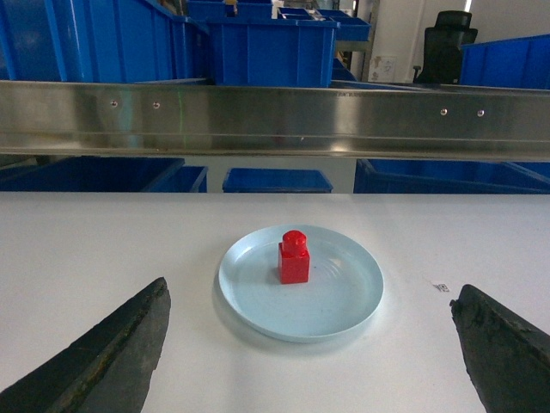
From the tips of the fingers, how far forward along the approach axis is the red block at column 294, row 257 (centimeters)? Number only.
Answer: 22.2
